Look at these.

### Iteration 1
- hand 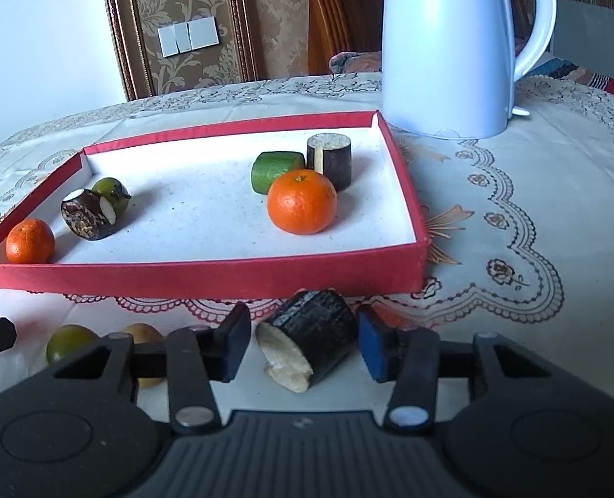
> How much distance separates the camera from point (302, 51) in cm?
118.7cm
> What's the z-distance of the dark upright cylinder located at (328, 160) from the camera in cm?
25.4cm

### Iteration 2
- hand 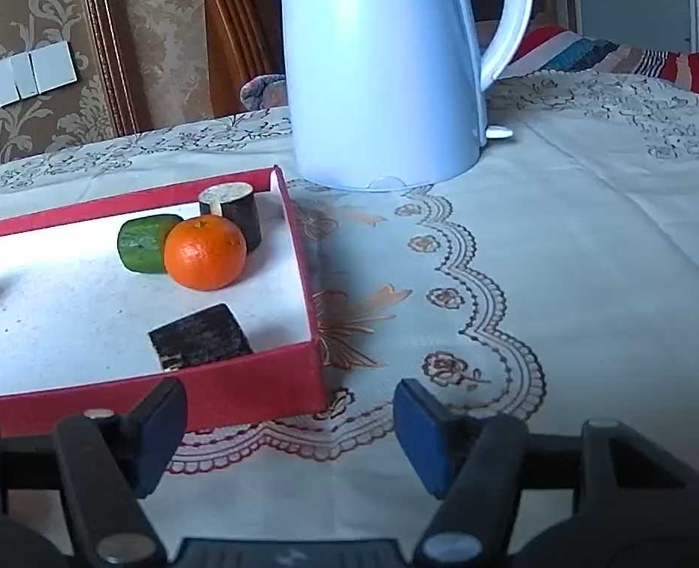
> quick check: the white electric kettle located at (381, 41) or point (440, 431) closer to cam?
point (440, 431)

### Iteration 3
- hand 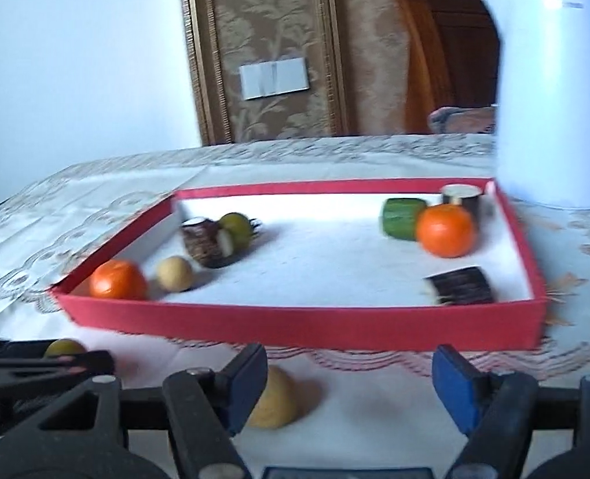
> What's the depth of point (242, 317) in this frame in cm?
24.3cm
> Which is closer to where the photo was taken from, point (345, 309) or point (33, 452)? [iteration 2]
point (33, 452)
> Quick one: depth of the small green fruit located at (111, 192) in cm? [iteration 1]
26.1cm
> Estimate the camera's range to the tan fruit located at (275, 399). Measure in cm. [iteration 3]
19.0cm
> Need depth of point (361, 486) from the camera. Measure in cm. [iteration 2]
17.7cm
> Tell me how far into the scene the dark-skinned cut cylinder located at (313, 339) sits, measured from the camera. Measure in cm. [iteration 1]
12.5cm
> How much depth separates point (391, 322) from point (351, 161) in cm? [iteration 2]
14.3cm
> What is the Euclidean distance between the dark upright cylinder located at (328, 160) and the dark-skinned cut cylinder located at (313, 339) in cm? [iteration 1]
16.1cm
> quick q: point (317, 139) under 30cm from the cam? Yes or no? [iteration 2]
no
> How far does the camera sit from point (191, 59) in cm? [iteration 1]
94.2cm
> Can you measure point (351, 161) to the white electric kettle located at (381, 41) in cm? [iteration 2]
9.0cm
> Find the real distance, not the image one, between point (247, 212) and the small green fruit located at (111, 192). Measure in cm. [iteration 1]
11.5cm
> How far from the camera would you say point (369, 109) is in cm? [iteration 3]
129.5cm
